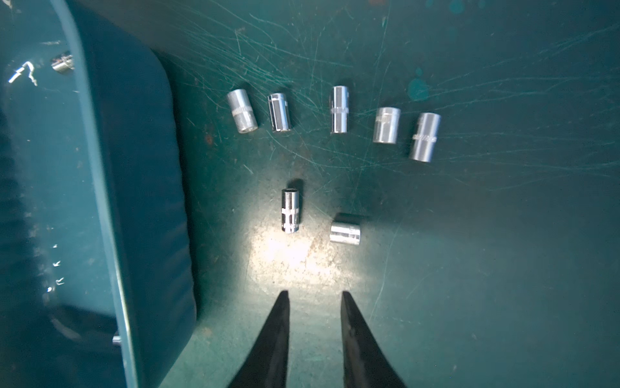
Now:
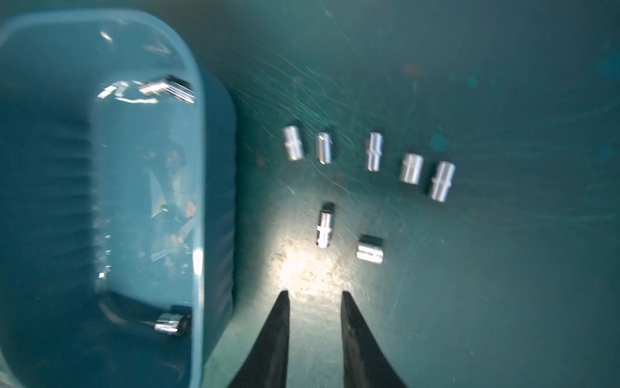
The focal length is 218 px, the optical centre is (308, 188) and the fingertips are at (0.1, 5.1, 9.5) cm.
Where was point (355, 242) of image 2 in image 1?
[329, 223]
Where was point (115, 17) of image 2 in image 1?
out of view
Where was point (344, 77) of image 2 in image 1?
[296, 21]
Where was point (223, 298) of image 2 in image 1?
[177, 302]
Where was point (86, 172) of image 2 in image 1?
[11, 173]
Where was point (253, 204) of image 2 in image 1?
[207, 191]
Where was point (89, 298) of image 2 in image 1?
[39, 314]
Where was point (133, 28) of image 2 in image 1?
out of view
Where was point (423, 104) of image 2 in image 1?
[395, 44]
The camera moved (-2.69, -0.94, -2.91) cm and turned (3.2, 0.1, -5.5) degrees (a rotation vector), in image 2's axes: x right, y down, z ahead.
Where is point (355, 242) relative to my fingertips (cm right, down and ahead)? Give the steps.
Same point in image 1: (329, 223)
Lens distortion: small
With the camera's turn undone = (329, 223) rotated by (-3.2, -0.1, 5.5) degrees = (325, 237)
Disparity in x = 325 − 355 = -30 px
Pixels from centre = 325 − 308 = 17 px
Depth = (focal length × move right − pixels from centre × move ahead) ÷ disparity = (218 × (-2.69) − 17 × (-2.91)) ÷ (-30) = (-586.42 − (-49.47)) ÷ (-30) = -536.95 ÷ (-30) = 17.9 cm
Right of the camera ≈ 3.9 cm
Down from the camera ≈ 4.1 cm
From the fingertips = (right, down, depth) − fingertips = (3.9, 4.1, 17.9) − (0.1, 5.1, 9.5) = (3.8, -1.0, 8.4) cm
Between the fingers? no
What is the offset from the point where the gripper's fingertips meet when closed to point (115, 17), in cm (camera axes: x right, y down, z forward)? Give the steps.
Same point in image 1: out of view, so can't triangulate
Depth ≈ 12.2 cm
Right of the camera ≈ -10.9 cm
Down from the camera ≈ -8.9 cm
From the fingertips = (right, down, depth) − fingertips = (-10.9, -8.9, 12.2) − (0.1, 5.1, 9.5) = (-11.0, -14.0, 2.7) cm
Between the fingers? no
